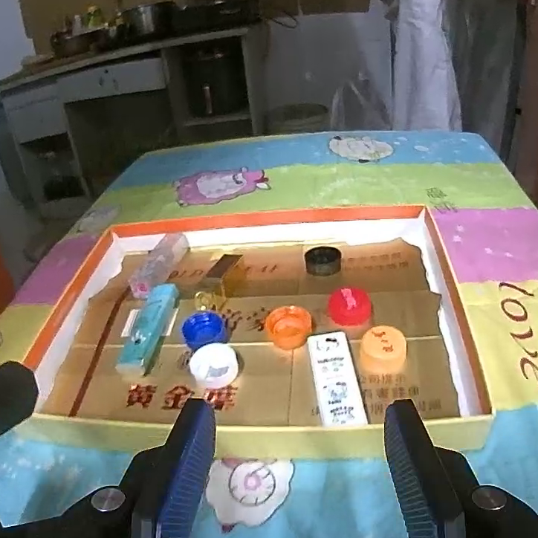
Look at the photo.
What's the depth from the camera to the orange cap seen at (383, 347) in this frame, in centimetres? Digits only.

28.8

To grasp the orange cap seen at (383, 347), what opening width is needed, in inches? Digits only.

1.2

